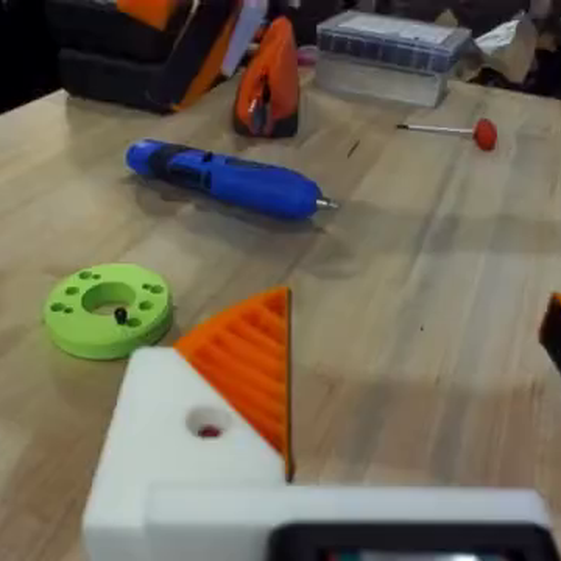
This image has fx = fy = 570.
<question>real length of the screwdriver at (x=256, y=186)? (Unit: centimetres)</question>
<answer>about 21.7 cm</answer>
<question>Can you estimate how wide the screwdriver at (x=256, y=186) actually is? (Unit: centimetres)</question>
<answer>about 4.1 cm</answer>
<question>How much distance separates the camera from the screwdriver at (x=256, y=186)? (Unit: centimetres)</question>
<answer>about 52.5 cm</answer>
